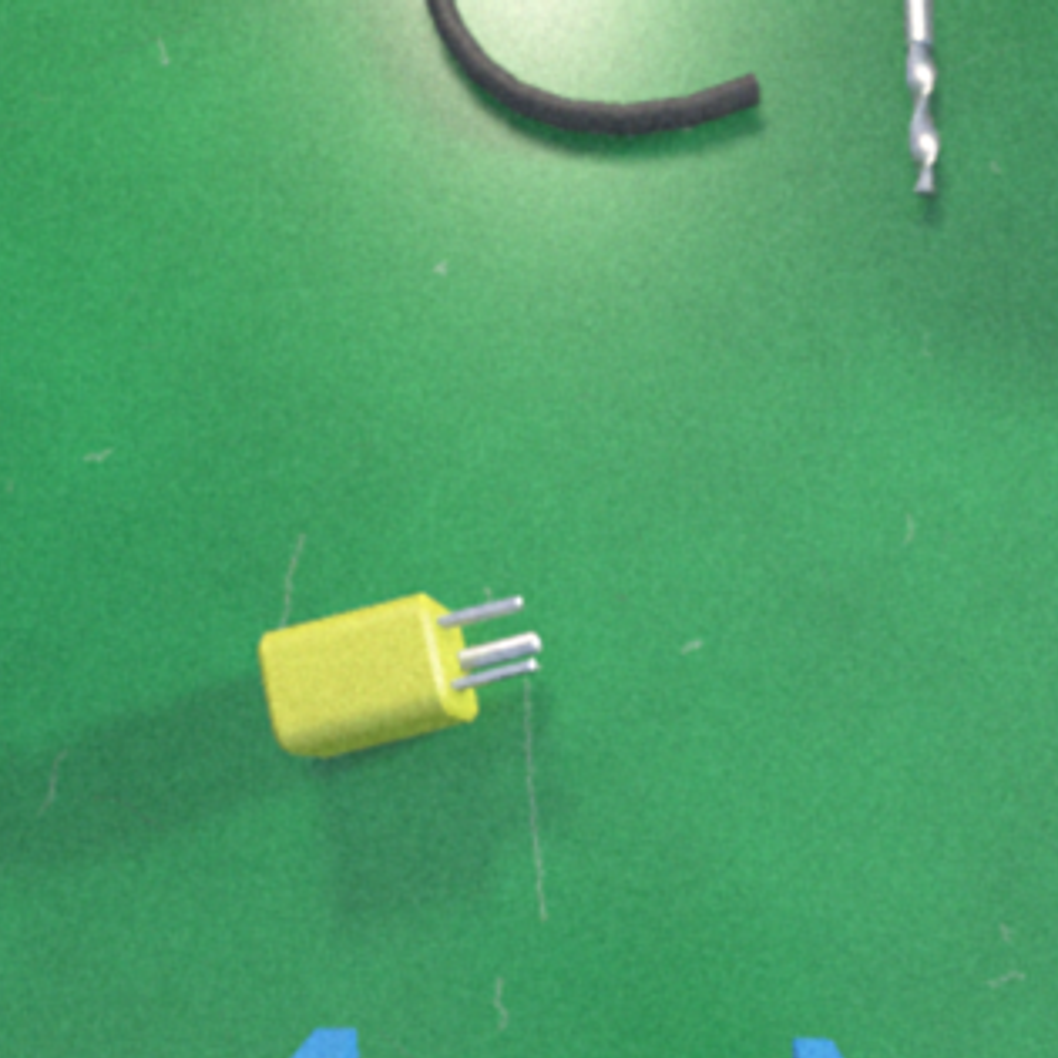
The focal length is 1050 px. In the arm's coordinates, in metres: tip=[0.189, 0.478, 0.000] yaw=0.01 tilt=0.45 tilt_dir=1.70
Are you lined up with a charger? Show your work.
Charger: at (381, 673)
Spot straight below the gripper: (612, 974)
Offset right in the picture ≈ -0.042 m
Offset up in the picture ≈ 0.057 m
Picture right, in the arm's axes = (cos(yaw), sin(yaw)) = (cos(0.01), sin(0.01)) = (1.000, 0.010)
Picture up, in the arm's axes = (-sin(yaw), cos(yaw)) = (-0.010, 1.000)
Move = offset right × picture right + offset up × picture up = -0.042 × (1.000, 0.010) + 0.057 × (-0.010, 1.000) = (-0.043, 0.057) m
Goal = tip + move = (0.189, 0.478) + (-0.043, 0.057) = (0.146, 0.535) m
Length of the move = √((-0.043)² + 0.057²) = 0.071 m
Lined up (within 0.02 m)? 0.071 ≥ 0.02, so no
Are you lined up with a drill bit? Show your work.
Drill bit: at (921, 89)
Spot straight below the gripper: (612, 974)
Offset right in the picture ≈ 0.063 m
Offset up in the picture ≈ 0.191 m
Picture right, in the arm's axes = (cos(yaw), sin(yaw)) = (cos(0.01), sin(0.01)) = (1.000, 0.010)
Picture up, in the arm's axes = (-sin(yaw), cos(yaw)) = (-0.010, 1.000)
Move = offset right × picture right + offset up × picture up = 0.063 × (1.000, 0.010) + 0.191 × (-0.010, 1.000) = (0.061, 0.192) m
Goal = tip + move = (0.189, 0.478) + (0.061, 0.192) = (0.250, 0.670) m
Length of the move = √(0.061² + 0.192²) = 0.201 m
Lined up (within 0.02 m)? 0.201 ≥ 0.02, so no
